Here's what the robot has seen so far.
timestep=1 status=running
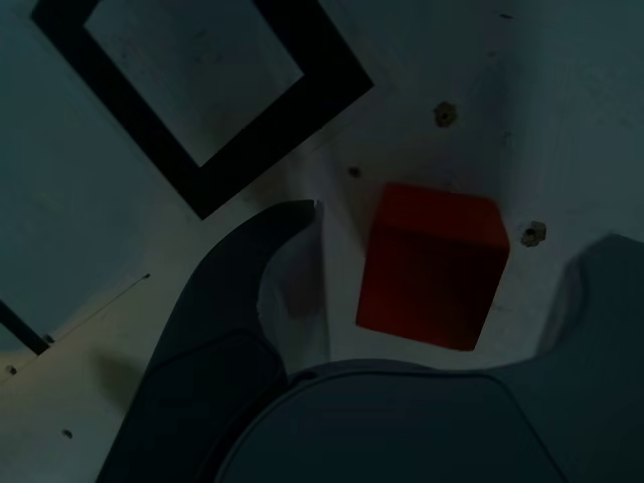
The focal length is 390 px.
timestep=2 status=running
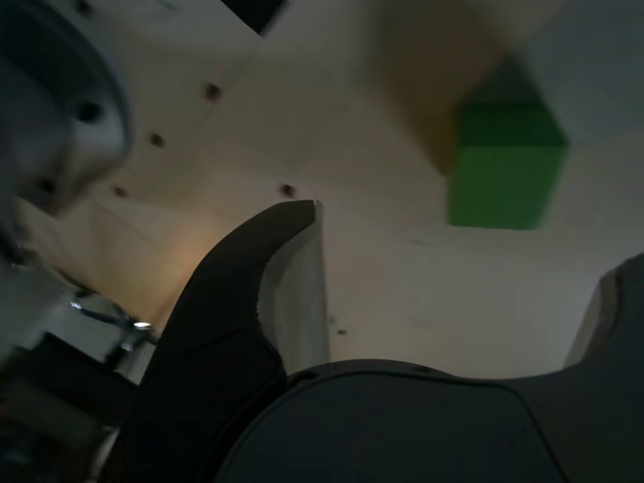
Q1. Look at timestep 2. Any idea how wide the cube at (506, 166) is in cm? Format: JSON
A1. {"result_cm": 3.9}

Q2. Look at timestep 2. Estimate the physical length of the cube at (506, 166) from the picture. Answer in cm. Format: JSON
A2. {"result_cm": 5.5}

